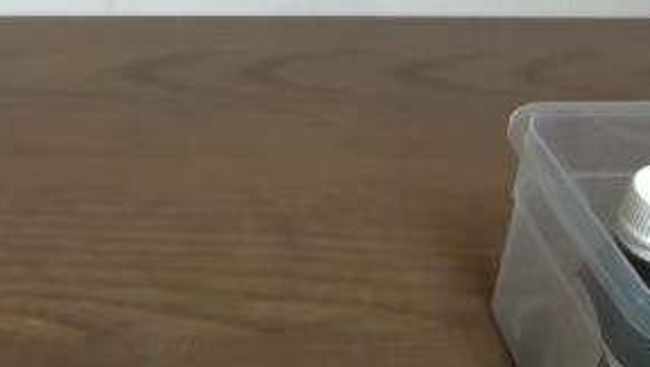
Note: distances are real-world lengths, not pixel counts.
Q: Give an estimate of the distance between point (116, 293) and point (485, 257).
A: Roughly 18.6 centimetres.
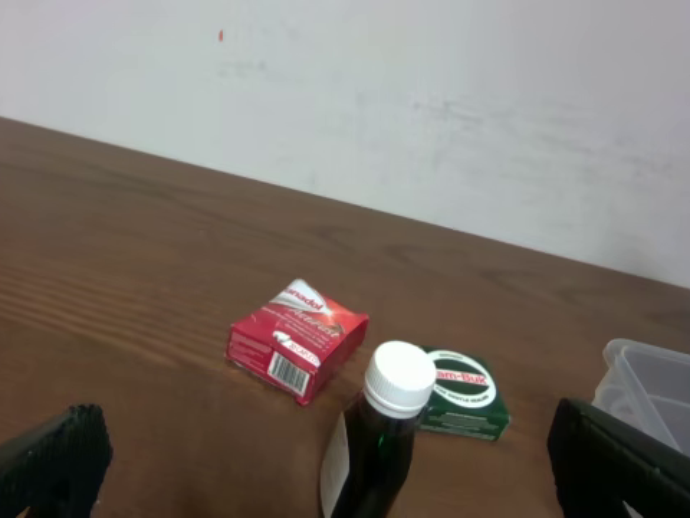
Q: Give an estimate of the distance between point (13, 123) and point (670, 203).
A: Roughly 84.5 centimetres.
